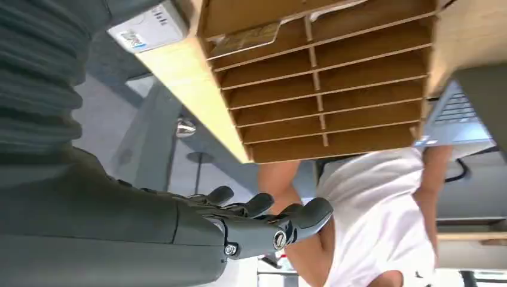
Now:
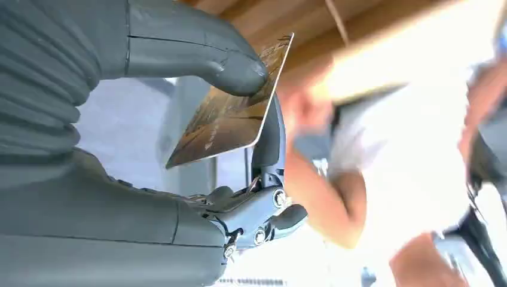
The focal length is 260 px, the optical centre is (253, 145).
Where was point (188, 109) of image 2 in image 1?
[155, 126]
